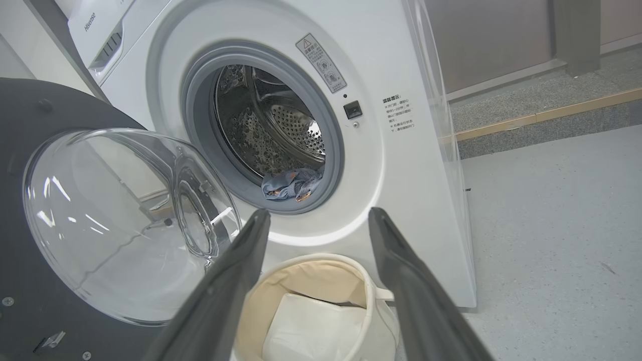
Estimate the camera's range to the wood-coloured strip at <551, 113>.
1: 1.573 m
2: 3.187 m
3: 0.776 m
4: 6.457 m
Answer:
3
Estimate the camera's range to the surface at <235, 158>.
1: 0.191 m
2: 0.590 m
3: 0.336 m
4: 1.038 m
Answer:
2
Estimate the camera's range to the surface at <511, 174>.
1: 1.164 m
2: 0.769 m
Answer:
2
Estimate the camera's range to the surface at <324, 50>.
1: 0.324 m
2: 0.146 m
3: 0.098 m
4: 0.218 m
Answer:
1
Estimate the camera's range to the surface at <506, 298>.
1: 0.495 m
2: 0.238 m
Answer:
1
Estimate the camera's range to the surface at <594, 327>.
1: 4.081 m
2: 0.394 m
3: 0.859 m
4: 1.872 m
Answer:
2
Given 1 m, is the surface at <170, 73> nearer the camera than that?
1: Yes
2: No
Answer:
1
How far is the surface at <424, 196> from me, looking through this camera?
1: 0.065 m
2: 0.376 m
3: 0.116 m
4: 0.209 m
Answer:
2
